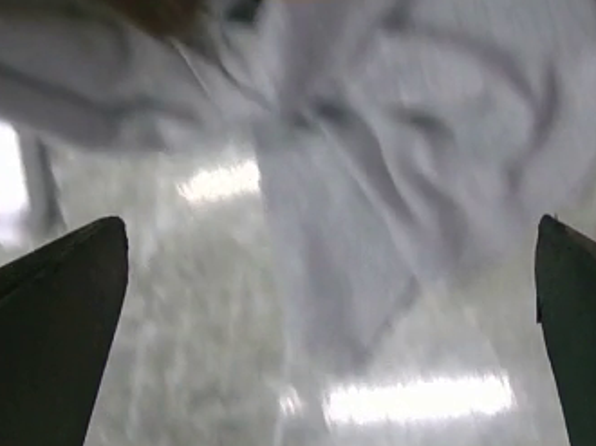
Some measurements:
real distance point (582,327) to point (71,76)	28.1 centimeters
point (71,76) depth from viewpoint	33.5 centimeters
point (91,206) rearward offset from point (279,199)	7.3 centimeters
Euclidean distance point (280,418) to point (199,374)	6.0 centimeters
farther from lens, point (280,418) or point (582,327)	point (280,418)
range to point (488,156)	34.4 centimeters
